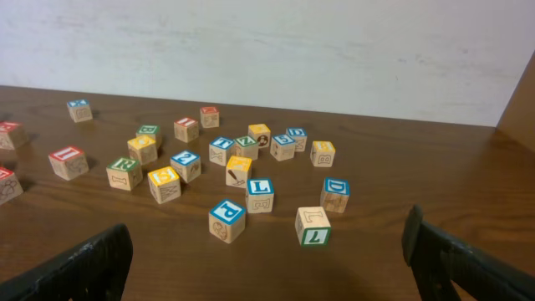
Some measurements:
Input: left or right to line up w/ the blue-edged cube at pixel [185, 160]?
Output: Left.
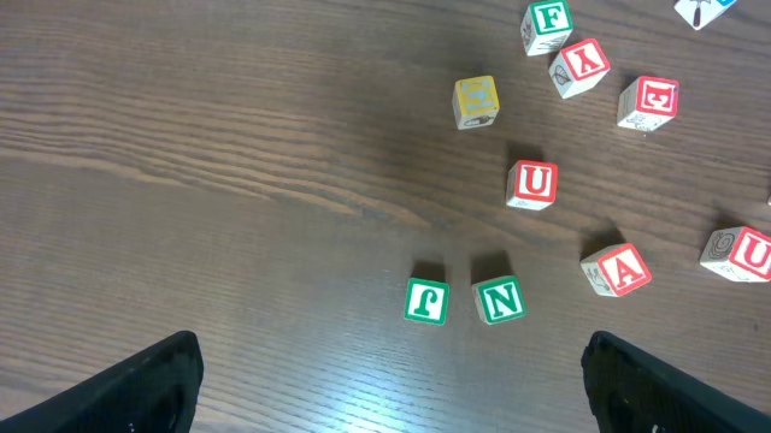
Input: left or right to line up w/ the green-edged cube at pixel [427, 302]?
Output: Right.
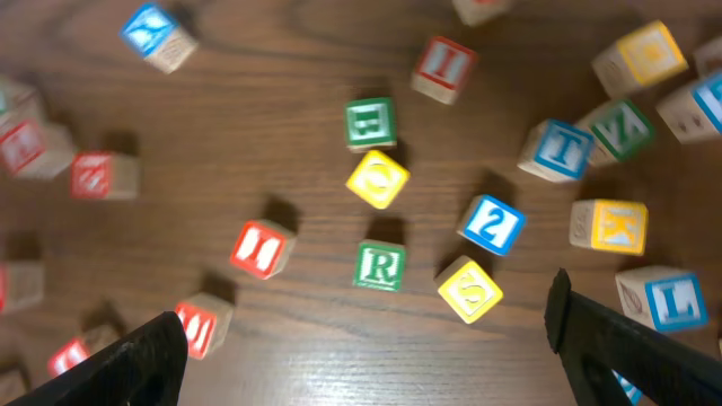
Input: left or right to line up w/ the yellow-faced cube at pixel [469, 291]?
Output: Right.
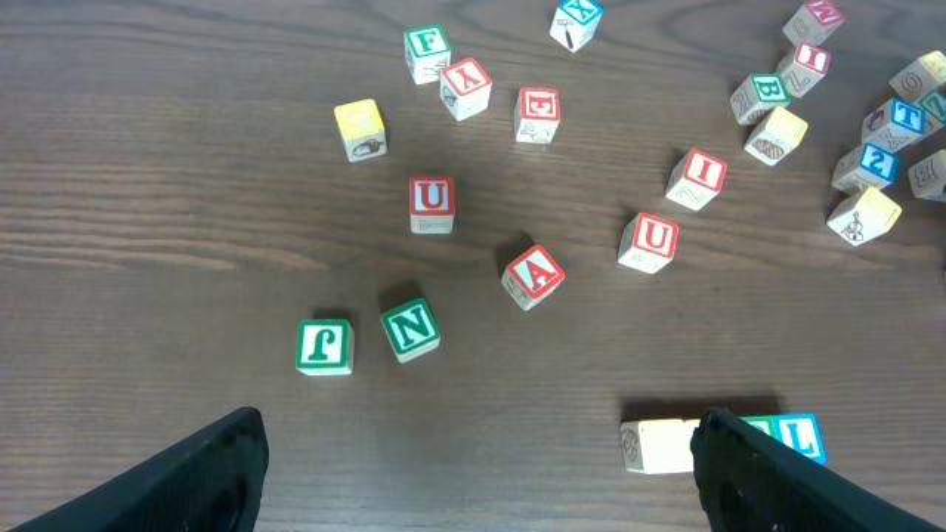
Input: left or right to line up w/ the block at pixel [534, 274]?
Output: Right.
